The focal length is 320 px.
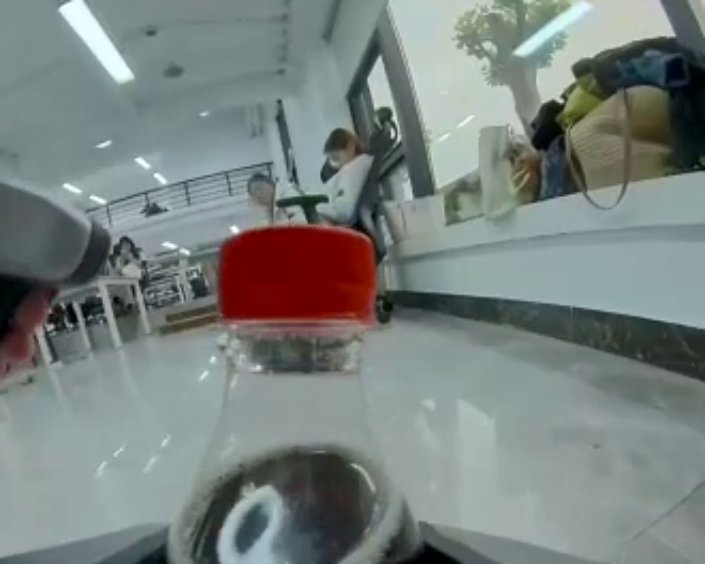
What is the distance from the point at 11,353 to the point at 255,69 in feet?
12.833

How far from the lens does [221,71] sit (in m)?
3.003

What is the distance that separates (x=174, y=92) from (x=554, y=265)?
3.802 meters

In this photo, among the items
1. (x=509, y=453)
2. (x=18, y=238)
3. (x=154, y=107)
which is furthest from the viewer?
(x=154, y=107)

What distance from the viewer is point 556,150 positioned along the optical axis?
810mm

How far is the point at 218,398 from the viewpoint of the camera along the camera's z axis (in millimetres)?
763

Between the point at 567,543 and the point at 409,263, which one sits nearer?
the point at 567,543

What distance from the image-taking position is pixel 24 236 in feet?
0.223

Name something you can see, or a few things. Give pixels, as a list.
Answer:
- floor [590, 439]
- soda bottle [295, 524]

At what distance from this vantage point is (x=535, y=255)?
897 mm

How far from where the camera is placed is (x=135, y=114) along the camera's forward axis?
10.082 feet

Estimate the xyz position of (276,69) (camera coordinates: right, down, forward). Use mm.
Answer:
(-713, -2310, 3253)

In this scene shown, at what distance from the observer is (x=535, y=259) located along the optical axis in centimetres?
90.0

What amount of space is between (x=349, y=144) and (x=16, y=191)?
1.746 meters

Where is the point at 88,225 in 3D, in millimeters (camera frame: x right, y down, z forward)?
(-80, -22, 82)

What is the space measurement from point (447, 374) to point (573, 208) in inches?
20.06

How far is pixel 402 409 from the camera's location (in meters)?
0.565

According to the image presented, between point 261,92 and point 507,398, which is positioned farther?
point 261,92
